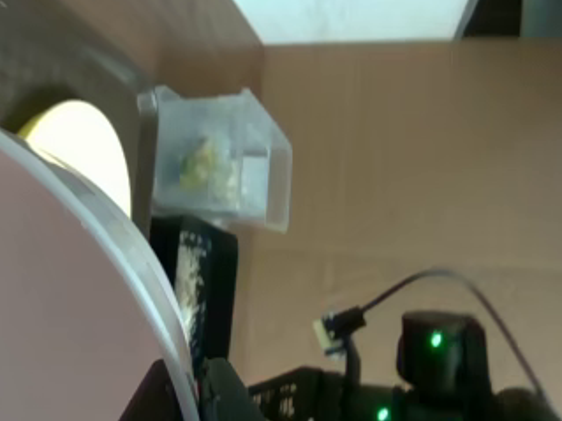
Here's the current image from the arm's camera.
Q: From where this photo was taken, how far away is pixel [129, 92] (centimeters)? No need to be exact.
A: about 53 centimeters
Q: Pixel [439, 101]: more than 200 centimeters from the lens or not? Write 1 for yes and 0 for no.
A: 0
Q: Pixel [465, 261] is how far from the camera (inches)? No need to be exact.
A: about 42 inches
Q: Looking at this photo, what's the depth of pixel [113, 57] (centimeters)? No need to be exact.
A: about 49 centimeters
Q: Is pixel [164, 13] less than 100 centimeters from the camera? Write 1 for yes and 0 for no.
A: 1
